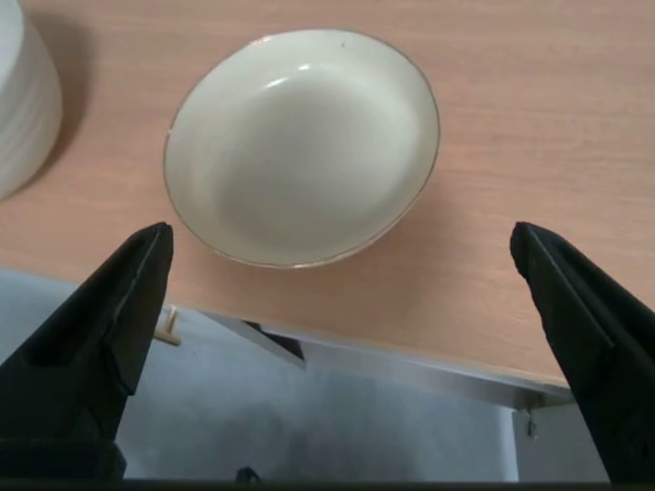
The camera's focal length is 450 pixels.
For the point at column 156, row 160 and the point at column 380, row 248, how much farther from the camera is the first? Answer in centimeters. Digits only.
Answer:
3.8
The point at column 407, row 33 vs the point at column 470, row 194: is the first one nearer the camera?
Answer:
No
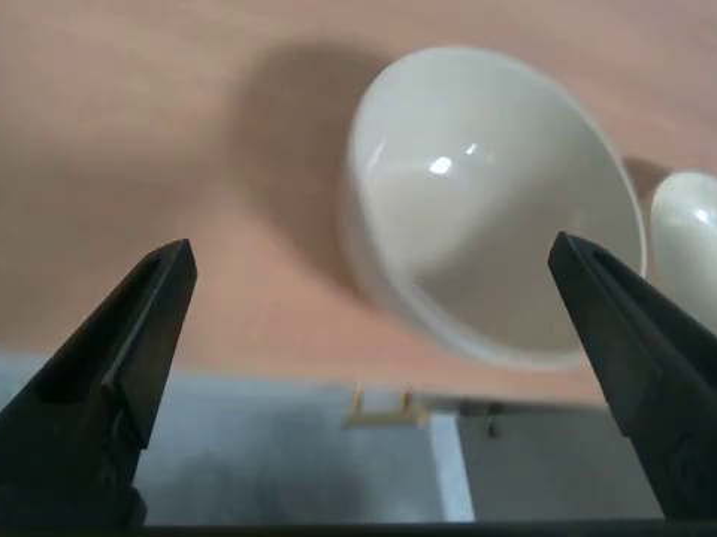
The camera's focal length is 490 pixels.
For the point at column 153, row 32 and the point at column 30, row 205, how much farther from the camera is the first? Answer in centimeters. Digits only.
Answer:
4.6
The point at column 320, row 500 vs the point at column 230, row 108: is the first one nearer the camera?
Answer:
No
